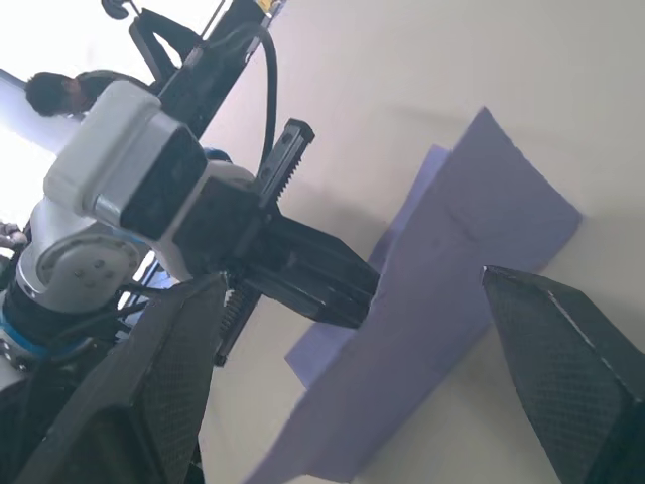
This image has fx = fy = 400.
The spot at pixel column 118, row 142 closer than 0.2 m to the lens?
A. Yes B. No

A

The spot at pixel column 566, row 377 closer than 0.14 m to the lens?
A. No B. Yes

B

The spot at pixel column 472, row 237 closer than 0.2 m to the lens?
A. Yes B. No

A

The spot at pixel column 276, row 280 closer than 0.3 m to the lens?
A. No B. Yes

B

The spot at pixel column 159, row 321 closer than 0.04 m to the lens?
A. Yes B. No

B

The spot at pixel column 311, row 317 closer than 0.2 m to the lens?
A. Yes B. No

A

